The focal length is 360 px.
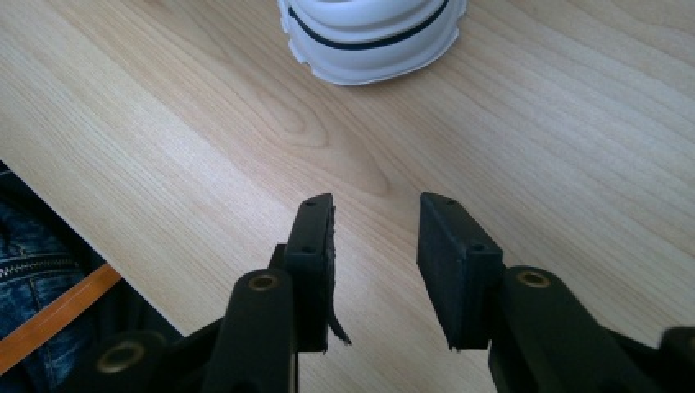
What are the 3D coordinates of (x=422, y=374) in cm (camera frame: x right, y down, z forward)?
(3.4, 8.0, 15.9)

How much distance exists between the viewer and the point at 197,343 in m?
0.063

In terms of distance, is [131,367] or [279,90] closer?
[131,367]

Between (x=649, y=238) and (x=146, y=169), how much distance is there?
0.234m

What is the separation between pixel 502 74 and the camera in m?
0.158

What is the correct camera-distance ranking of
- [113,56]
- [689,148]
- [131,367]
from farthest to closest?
[113,56]
[689,148]
[131,367]

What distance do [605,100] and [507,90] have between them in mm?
41

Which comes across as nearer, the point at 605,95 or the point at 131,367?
the point at 131,367

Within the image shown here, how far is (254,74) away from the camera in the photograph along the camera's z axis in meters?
0.175

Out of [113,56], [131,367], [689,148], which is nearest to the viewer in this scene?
[131,367]

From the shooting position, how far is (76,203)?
0.615ft

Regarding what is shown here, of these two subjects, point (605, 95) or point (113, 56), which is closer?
point (605, 95)

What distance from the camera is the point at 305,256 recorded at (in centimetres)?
7.4

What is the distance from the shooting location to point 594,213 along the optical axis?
5.94 inches

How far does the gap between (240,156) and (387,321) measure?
10.5 centimetres

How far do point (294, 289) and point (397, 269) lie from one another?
0.311 ft

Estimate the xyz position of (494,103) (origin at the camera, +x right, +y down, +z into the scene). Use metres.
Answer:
(0.066, -0.041, 0.158)

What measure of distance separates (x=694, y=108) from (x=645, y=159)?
0.028 meters

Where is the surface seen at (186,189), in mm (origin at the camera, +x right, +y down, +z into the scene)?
(-81, -4, 178)

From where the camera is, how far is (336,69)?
0.148 metres

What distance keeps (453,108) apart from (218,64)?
0.382 ft

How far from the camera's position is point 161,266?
17.9 cm

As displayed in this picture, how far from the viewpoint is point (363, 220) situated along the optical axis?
165mm
